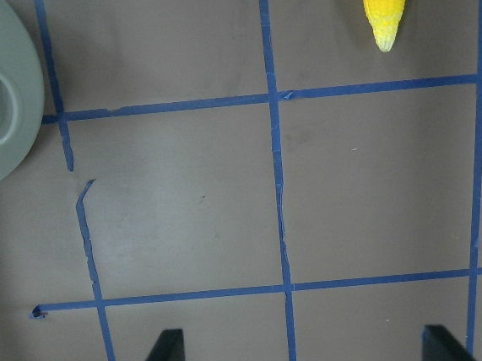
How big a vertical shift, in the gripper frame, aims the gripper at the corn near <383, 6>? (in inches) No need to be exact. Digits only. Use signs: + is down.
-9
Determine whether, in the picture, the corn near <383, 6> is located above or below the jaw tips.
above
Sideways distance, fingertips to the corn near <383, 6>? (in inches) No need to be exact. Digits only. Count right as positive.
4
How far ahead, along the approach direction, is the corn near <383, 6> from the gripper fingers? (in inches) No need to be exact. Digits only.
10
